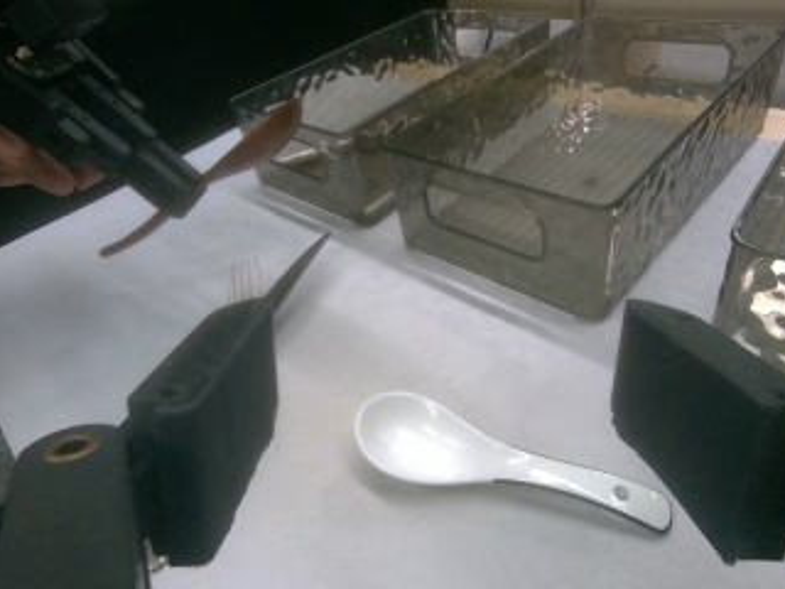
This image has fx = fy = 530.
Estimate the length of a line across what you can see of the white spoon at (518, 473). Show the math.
Actual size: about 13.5 cm
Edge pixels: (356, 419), (670, 524)
Size in pixels = sqrt((670 - 356)^2 + (524 - 419)^2) = 331 px
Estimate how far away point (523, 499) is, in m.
0.228
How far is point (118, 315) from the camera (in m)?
0.381
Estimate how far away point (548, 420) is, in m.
0.254
